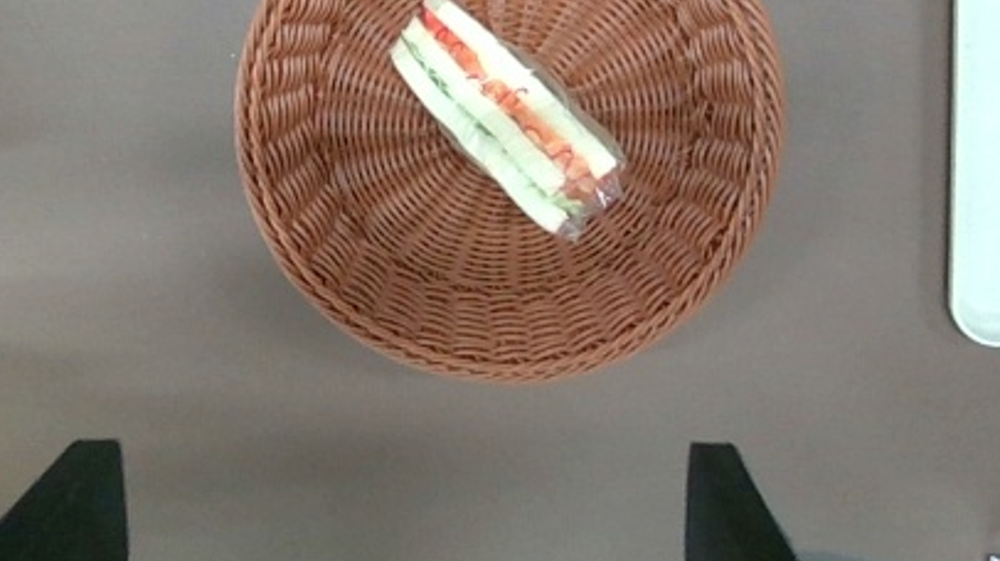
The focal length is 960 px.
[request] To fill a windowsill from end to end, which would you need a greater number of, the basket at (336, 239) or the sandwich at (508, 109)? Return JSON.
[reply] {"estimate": "the sandwich"}
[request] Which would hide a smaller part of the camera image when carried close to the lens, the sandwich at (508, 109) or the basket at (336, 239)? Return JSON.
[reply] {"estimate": "the sandwich"}
